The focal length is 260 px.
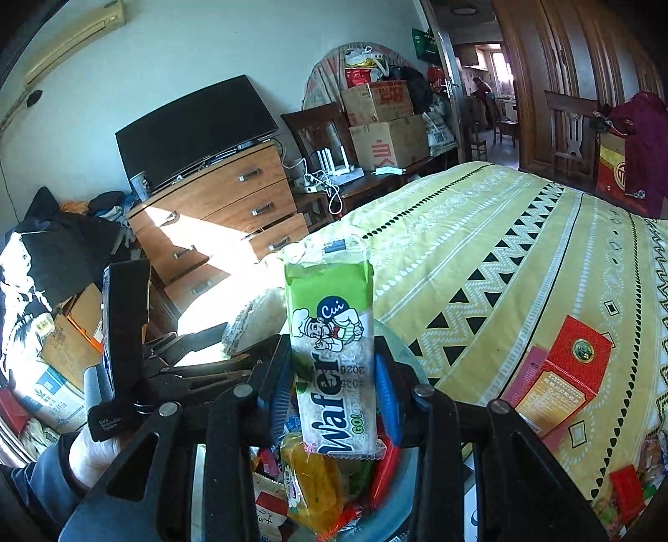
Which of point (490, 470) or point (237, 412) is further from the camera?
point (237, 412)

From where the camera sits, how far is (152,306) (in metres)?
0.995

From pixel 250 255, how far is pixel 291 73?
4.042ft

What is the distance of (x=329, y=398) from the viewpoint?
10.2 centimetres

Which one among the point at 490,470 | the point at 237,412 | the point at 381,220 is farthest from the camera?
the point at 381,220

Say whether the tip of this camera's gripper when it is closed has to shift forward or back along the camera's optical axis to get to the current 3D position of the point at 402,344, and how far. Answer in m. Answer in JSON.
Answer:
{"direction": "forward", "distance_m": 0.134}

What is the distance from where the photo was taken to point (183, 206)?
3.112ft

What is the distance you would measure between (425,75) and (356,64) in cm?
101.8

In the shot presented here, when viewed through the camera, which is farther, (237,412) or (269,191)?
(269,191)

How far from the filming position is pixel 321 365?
100mm

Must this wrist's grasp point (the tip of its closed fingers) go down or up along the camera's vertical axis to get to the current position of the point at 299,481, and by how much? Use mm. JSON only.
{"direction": "down", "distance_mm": 129}

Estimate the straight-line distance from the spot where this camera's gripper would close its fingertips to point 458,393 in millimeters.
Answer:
280

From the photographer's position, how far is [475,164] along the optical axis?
0.956 meters

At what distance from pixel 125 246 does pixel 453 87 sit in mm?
2370

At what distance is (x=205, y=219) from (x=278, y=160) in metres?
0.439

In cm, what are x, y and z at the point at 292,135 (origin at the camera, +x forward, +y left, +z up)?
(140.9, 25.5, 88.7)

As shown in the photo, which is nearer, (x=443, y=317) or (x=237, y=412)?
(x=237, y=412)

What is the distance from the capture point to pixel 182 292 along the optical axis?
1038 millimetres

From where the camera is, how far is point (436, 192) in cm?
79.5

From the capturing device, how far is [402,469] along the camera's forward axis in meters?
0.165

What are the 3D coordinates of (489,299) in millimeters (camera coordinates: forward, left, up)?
(410, -290, -41)

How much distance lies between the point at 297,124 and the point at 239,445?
167.5 centimetres

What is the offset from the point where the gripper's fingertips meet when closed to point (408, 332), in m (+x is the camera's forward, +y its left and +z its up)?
(0.284, -0.126, -0.056)

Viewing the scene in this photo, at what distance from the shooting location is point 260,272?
0.646 metres

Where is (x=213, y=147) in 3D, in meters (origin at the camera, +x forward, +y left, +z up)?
(1.060, 0.597, 0.652)

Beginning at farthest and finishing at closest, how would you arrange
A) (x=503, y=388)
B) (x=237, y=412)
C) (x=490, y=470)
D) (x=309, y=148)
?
(x=309, y=148), (x=503, y=388), (x=237, y=412), (x=490, y=470)

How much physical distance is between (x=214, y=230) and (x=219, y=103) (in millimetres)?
747
